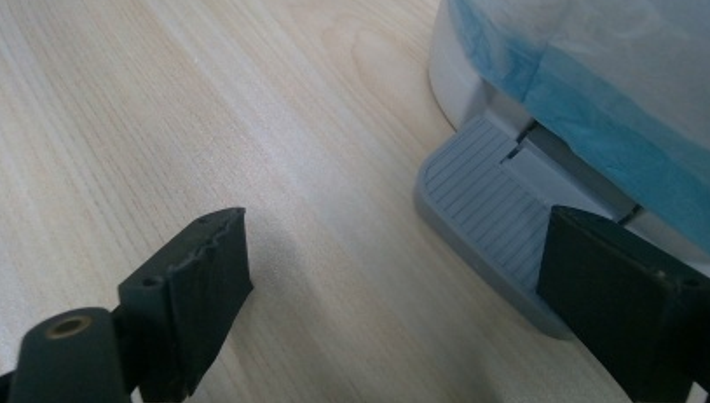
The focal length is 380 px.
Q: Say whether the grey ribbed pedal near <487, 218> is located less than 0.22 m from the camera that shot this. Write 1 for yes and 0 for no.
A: 1
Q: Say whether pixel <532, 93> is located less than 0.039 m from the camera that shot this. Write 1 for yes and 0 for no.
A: 0
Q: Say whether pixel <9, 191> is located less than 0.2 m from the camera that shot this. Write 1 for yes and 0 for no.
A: 1
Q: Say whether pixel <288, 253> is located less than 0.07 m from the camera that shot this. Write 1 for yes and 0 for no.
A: 0
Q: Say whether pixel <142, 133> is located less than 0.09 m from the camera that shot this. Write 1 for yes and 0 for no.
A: 0
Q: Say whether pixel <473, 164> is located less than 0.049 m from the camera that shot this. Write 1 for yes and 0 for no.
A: 0
